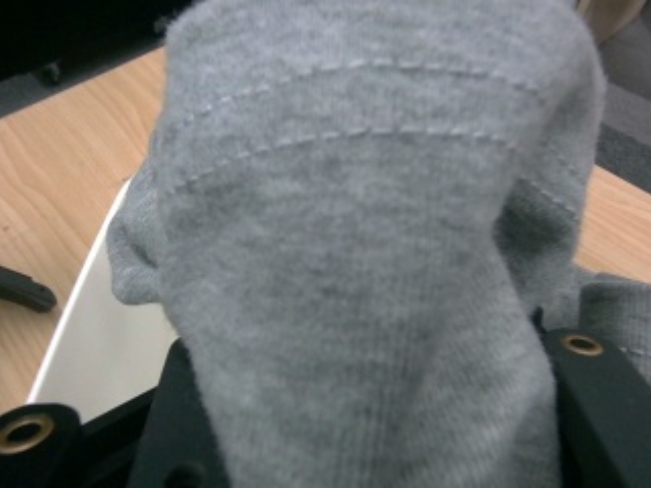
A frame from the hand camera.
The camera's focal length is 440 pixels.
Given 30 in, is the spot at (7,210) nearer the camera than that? Yes
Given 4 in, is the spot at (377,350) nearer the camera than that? Yes
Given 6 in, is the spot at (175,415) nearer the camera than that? Yes
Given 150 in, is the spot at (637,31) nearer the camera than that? Yes
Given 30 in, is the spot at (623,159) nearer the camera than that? No
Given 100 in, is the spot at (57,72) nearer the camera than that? Yes
